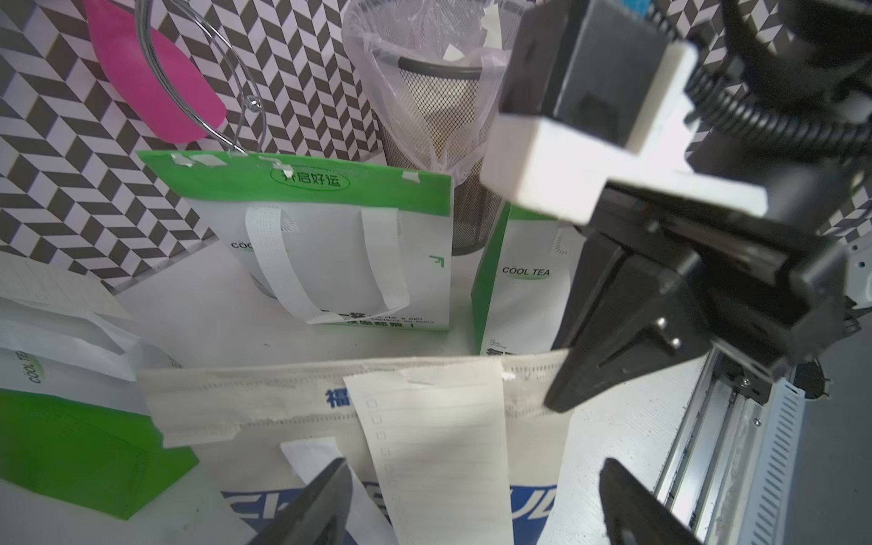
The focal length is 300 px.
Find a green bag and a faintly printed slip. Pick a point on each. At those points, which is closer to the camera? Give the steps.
Green bag: at (110, 457), depth ≈ 27.9 cm
Faintly printed slip: at (431, 413), depth ≈ 15.5 cm
Depths: 15.5 < 27.9
Closer to the camera: faintly printed slip
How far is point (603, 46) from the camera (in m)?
0.07
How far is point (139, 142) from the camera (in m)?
0.40
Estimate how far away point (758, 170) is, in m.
0.11
